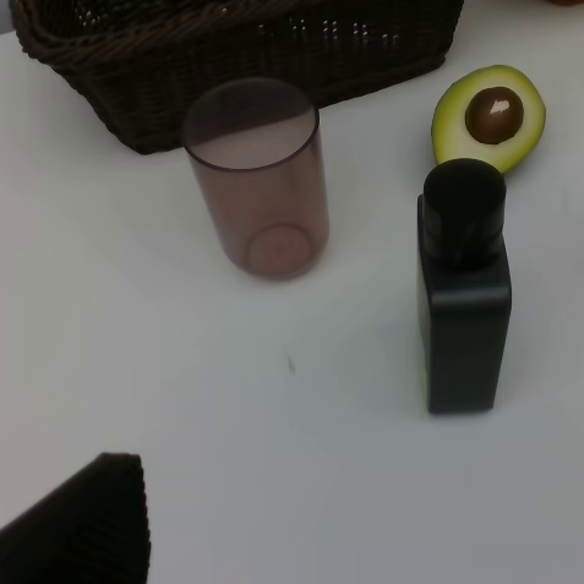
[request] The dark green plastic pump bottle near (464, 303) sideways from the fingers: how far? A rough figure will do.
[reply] right: 4 centimetres
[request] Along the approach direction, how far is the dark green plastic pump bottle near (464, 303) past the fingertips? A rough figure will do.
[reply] about 16 centimetres
